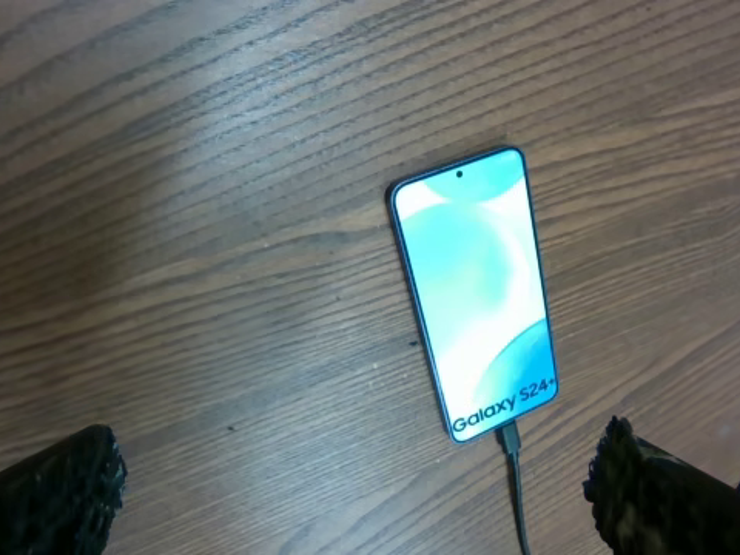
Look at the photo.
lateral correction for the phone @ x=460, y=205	4.7 cm to the right.
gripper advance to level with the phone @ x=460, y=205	16.9 cm.
